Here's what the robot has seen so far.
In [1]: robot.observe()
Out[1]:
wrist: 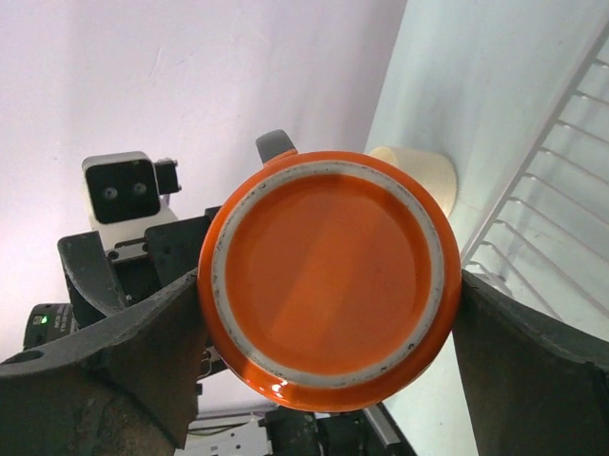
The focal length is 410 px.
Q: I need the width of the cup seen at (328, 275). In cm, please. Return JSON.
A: {"value_cm": 7.7}
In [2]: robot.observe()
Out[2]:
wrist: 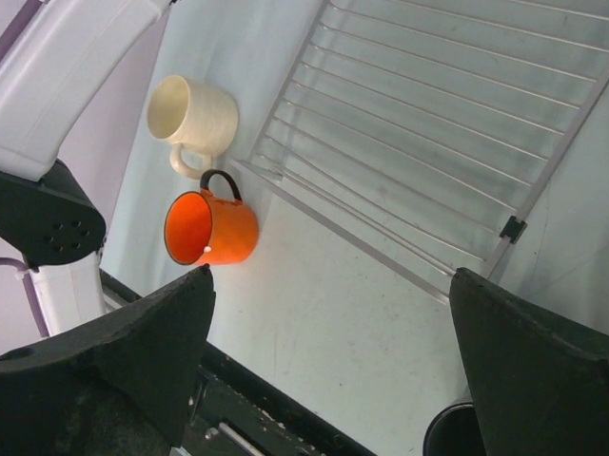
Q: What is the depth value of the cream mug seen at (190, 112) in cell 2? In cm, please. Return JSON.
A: {"value_cm": 52.1}
